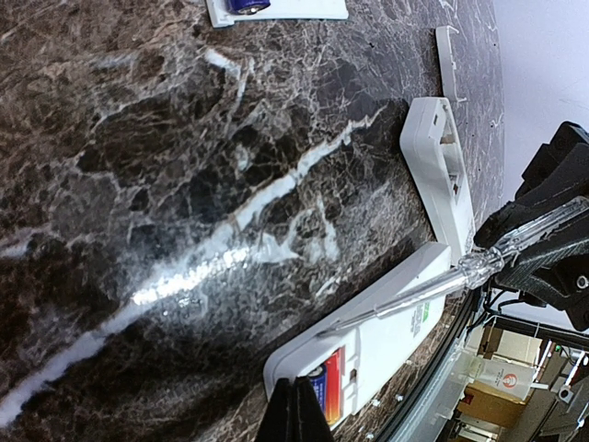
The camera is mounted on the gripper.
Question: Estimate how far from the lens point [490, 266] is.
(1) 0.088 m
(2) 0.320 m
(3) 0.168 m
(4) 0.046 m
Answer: 1

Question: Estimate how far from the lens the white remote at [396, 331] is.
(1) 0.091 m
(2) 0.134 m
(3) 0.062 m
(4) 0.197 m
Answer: 2

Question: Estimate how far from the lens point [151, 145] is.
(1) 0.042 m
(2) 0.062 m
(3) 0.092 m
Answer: 2

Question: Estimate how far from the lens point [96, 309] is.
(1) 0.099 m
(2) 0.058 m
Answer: 2

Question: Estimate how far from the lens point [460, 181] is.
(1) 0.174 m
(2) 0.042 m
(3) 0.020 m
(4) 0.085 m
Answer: 1

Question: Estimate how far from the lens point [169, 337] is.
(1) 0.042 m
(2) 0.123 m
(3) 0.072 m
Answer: 3

